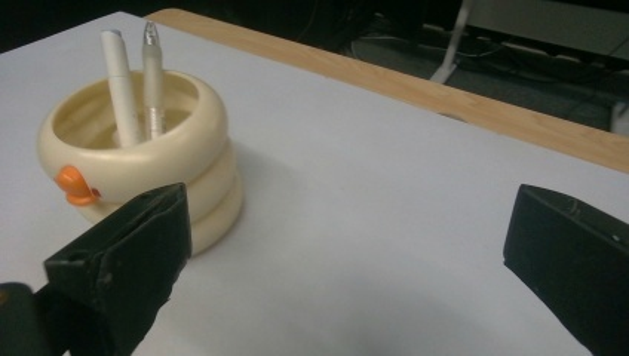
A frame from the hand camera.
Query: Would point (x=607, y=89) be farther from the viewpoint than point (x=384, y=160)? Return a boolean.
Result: True
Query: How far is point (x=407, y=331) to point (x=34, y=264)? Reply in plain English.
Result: I get 25.3cm.
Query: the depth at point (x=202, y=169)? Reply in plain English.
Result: The depth is 18.3cm.
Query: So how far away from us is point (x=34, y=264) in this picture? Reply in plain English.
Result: 22.0cm from the camera.
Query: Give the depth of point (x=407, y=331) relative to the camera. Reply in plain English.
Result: Approximately 19.4cm.
